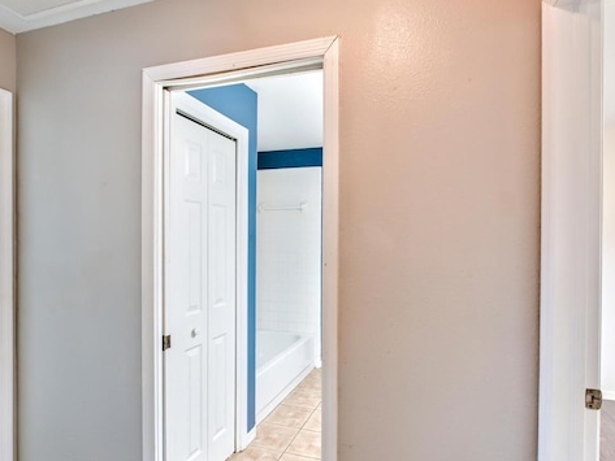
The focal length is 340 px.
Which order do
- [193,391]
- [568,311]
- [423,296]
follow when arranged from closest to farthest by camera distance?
[568,311]
[423,296]
[193,391]

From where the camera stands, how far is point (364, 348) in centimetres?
114

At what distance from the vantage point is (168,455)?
147 centimetres

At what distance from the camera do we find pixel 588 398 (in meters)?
0.86

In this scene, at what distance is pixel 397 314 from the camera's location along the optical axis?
1.11m

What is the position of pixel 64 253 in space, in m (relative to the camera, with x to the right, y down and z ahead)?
(-1.11, 0.11, 1.61)

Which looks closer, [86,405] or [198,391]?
[86,405]

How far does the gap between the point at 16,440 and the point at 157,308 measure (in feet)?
3.58

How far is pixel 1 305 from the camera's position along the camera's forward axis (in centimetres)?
165

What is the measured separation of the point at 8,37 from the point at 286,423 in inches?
112

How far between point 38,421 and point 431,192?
6.75ft

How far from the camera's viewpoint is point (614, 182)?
2.89m

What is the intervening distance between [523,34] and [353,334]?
1090 millimetres

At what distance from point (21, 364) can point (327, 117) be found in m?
1.86

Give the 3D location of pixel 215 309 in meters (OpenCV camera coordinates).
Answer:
(-0.55, 0.48, 2.04)

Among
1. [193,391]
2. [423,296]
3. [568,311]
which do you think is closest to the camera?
[568,311]

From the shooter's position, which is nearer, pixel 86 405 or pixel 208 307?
pixel 86 405

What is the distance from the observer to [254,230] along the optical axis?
8.01 feet

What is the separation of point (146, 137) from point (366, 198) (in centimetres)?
97

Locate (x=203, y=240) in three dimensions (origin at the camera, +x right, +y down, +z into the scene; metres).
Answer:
(-0.59, 0.07, 1.96)

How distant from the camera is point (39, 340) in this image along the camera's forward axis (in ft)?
5.43

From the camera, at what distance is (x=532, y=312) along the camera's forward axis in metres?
0.98

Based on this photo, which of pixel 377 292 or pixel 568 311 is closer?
pixel 568 311
